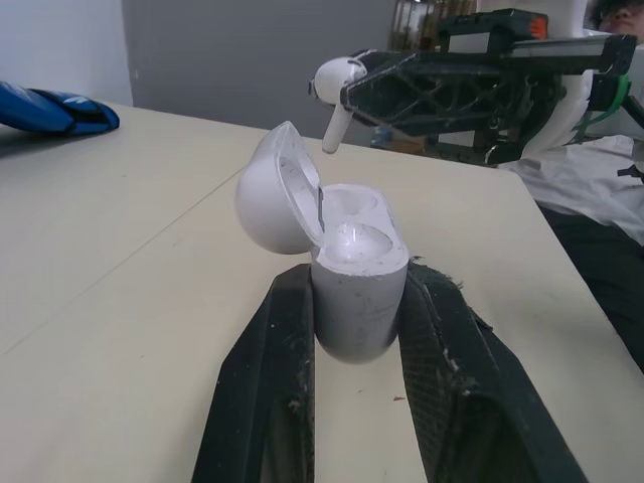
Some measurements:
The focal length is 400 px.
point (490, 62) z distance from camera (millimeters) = 150
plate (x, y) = Can't see any plate
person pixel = (594, 191)
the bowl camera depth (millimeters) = Bowl not found
